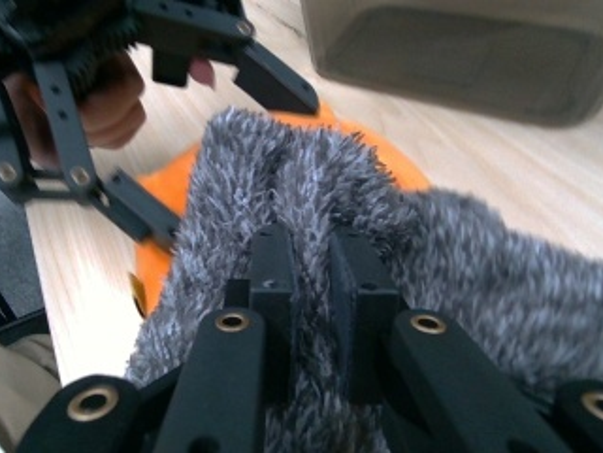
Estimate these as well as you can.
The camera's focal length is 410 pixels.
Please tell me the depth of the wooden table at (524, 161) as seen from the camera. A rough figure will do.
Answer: 26 cm.
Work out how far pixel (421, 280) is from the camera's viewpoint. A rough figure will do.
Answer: 10 cm.
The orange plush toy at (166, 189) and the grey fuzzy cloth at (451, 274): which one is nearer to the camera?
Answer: The grey fuzzy cloth.
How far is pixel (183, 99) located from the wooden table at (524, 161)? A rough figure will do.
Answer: 25 cm.
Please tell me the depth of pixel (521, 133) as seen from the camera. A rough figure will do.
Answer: 27 cm.
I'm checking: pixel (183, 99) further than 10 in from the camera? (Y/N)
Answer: Y.
